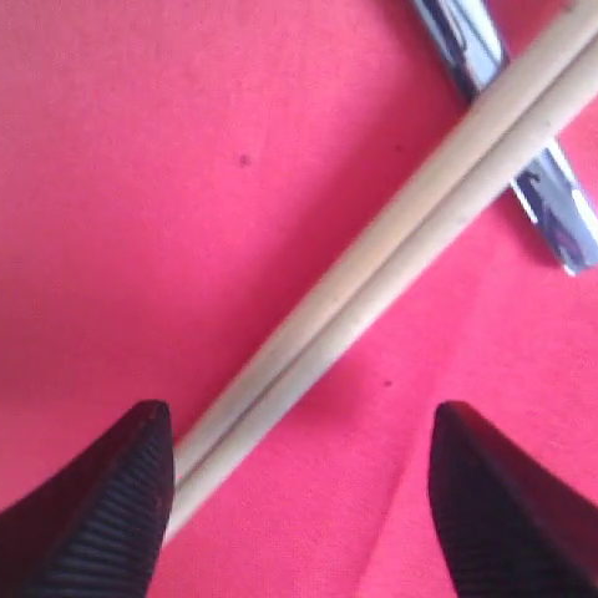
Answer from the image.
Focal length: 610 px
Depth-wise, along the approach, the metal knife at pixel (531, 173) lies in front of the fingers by 0.013 m.
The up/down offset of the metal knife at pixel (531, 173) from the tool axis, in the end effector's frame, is 0.051 m up.
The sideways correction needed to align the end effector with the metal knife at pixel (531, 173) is 0.042 m right.
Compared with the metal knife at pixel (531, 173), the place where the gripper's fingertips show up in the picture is lower.
